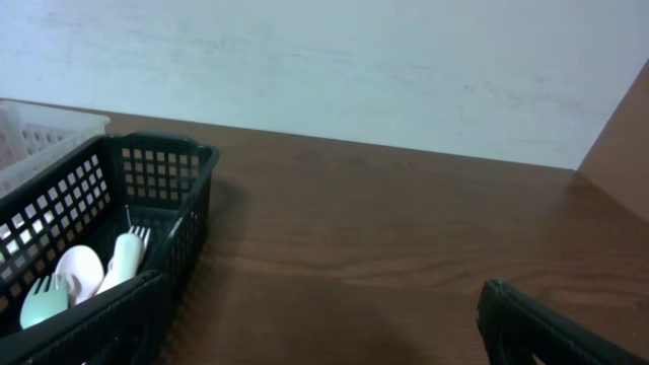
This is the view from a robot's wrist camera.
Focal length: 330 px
[request] Left/right offset of the black basket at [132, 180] with respect to the end effector? Report lengths in cm.
[reply] left: 20.8 cm
[request] does the white utensil at [79, 268] fall within 20 cm of gripper tips
Reply YES or NO.
[reply] NO
[request] tcp to the black basket along the approach axis, how far
Report lengths in cm.
[reply] 25.1 cm
